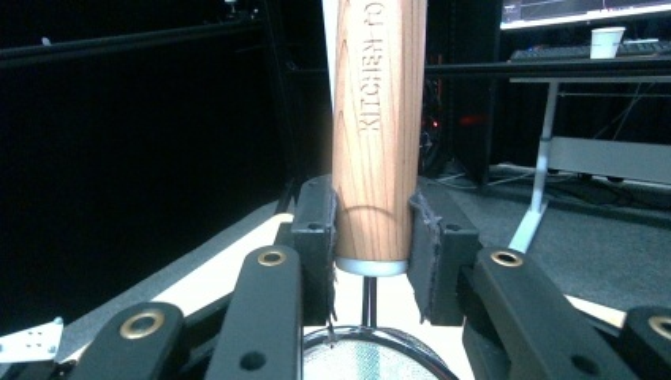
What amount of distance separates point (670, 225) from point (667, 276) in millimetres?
363

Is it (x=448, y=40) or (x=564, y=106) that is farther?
(x=448, y=40)

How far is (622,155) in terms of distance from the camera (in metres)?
1.341

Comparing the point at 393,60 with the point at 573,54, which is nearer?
the point at 393,60

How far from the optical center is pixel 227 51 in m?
1.341

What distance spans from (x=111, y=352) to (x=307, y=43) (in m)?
1.507

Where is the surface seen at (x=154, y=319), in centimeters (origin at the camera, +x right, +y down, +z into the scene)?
(-3.0, 2.2, 5.7)

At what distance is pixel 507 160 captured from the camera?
6.728 feet

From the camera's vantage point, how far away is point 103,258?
1.171 metres

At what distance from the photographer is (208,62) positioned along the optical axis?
128.6cm

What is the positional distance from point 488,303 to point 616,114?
1827 millimetres

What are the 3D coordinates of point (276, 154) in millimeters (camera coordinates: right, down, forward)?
(-295, -176, 1731)

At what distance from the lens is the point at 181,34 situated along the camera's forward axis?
43.25 inches

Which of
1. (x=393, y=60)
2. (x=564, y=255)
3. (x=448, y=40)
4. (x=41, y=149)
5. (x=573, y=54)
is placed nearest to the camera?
(x=393, y=60)

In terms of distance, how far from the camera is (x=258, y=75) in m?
1.500

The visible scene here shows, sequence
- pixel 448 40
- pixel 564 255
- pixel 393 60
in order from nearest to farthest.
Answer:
pixel 393 60 < pixel 564 255 < pixel 448 40

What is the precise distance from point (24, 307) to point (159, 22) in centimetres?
96.2

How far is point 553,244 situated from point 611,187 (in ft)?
2.060

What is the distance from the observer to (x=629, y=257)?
4.276 ft

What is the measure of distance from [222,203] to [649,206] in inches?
76.32

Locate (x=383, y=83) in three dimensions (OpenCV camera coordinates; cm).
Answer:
(1.2, -2.7, 8.8)

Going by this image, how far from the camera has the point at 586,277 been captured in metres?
1.233

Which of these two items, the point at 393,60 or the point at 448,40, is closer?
the point at 393,60
